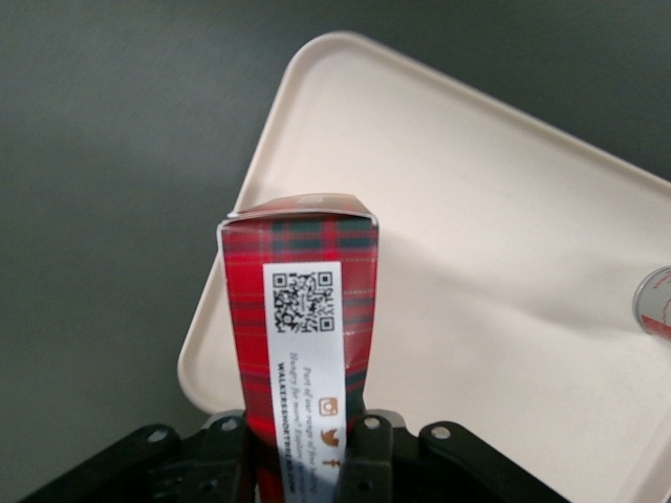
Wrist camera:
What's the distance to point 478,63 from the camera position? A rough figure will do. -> 26 centimeters
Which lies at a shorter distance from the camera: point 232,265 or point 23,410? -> Point 232,265
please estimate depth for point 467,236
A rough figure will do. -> 28 centimeters
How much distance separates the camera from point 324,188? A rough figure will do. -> 27 centimeters
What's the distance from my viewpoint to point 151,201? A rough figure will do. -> 27 centimeters
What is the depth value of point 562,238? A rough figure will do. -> 28 centimeters
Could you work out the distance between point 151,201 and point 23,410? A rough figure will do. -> 18 centimeters
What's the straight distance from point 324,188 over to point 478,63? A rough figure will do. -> 13 centimeters
